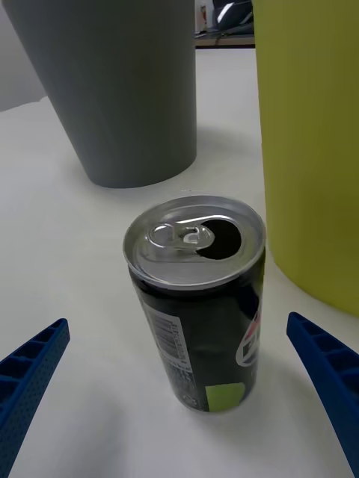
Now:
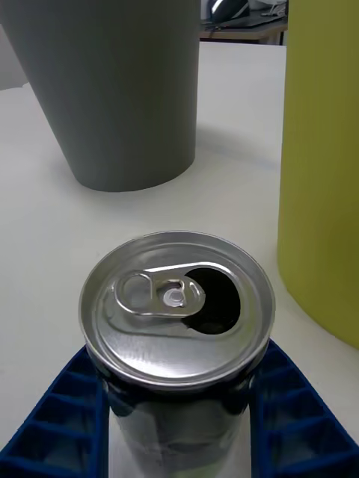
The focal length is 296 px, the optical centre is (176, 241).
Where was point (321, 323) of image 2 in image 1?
[305, 290]
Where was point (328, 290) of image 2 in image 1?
[307, 257]
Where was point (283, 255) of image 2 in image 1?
[271, 232]
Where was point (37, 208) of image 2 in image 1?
[54, 205]
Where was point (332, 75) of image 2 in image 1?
[286, 69]
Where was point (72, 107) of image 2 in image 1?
[83, 113]
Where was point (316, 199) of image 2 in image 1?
[288, 175]
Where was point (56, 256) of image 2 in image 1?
[71, 244]
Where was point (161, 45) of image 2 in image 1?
[160, 54]
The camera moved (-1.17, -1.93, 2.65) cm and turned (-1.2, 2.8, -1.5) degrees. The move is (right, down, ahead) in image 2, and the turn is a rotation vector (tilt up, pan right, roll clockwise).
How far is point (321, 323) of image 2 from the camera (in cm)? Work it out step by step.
In image 1: (305, 290)
Lens distortion: small
With the camera's turn undone = (305, 290) rotated by (1.2, -2.8, 1.5) degrees = (287, 286)
Disparity in y = 286 − 323 = -37 px
Pixels from centre = 286 − 241 = 45 px
Depth = (focal length × move down − pixels from centre × move ahead) / disparity = (296 × (-1.93) − 45 × 2.65) / (-37) = (-571.28 − 119.25) / (-37) = -690.53 / (-37) = 18.7 cm
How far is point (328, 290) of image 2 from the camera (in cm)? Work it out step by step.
In image 1: (307, 257)
Lens distortion: small
With the camera's turn undone = (307, 257) rotated by (1.2, -2.8, 1.5) degrees = (290, 254)
Disparity in x = 290 − 328 = -38 px
Pixels from centre = 290 − 176 = 114 px
Depth = (focal length × move right − pixels from centre × move ahead) / disparity = (296 × (-1.17) − 114 × 2.65) / (-38) = (-346.32 − 302.1) / (-38) = -648.42 / (-38) = 17.1 cm
